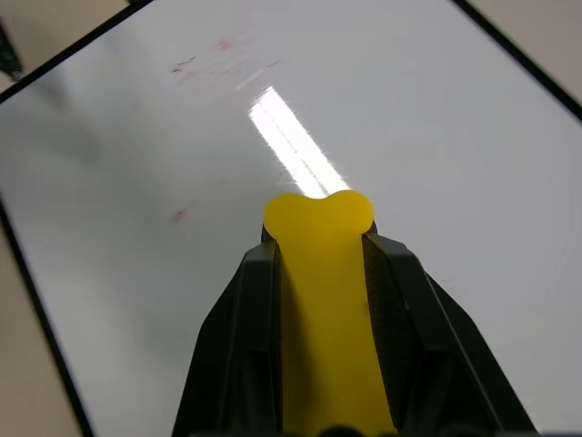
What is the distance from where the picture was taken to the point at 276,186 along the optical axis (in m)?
0.135

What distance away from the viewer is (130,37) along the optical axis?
15.8 centimetres

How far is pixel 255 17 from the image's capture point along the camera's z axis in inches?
6.03

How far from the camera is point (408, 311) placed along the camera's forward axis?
67 mm

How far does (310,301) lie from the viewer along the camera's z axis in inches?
3.70

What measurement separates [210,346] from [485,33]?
0.155 metres

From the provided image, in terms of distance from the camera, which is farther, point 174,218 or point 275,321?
point 174,218

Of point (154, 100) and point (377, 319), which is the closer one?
point (377, 319)

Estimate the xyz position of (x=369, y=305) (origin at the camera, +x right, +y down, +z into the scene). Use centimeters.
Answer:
(2.1, 2.2, 9.2)

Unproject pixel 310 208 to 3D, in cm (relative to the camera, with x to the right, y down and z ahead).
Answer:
(0.7, -0.3, 10.1)

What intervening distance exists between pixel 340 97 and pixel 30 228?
13.5 centimetres

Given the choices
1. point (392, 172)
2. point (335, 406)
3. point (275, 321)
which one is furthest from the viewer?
point (392, 172)

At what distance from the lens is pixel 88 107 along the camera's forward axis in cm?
15.3

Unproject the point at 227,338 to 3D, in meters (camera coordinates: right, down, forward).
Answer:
(-0.011, 0.022, 0.065)

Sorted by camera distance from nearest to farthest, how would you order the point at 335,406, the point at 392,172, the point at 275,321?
the point at 275,321 → the point at 335,406 → the point at 392,172

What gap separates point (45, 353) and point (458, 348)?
143mm

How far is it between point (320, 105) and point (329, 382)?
10.0 centimetres

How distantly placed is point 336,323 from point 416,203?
5.7 cm

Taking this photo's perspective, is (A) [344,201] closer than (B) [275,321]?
No

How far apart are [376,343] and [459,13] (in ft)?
0.451

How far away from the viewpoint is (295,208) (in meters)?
0.101

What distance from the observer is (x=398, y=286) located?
71 mm

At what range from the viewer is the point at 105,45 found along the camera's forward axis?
159 mm
